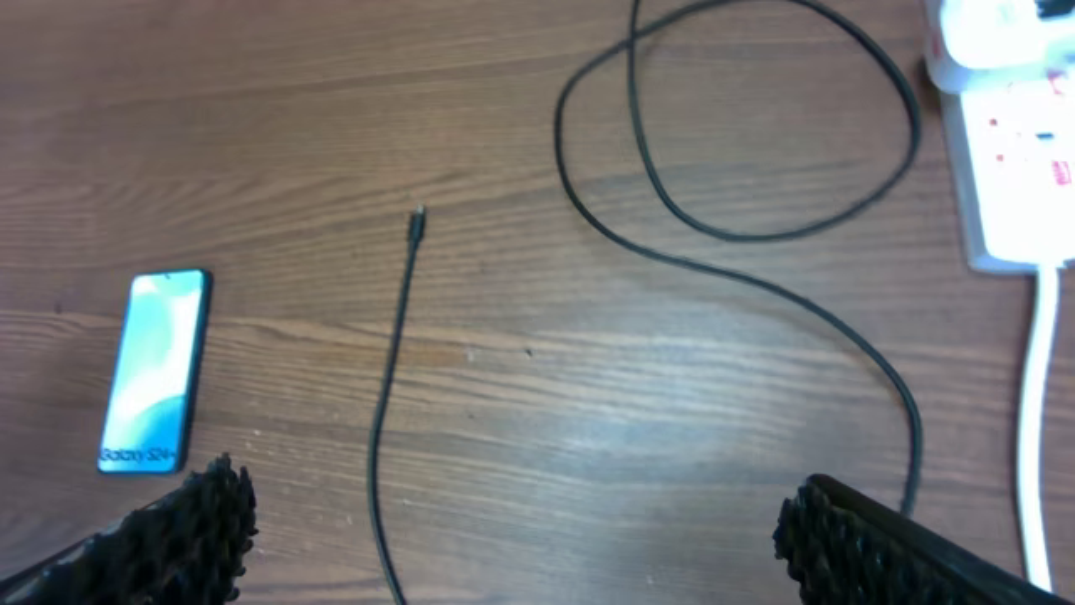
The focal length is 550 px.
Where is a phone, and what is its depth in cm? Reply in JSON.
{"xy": [152, 400], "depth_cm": 41.2}
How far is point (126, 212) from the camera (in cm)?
48.5
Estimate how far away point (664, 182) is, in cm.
37.0
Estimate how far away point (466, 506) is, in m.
0.34
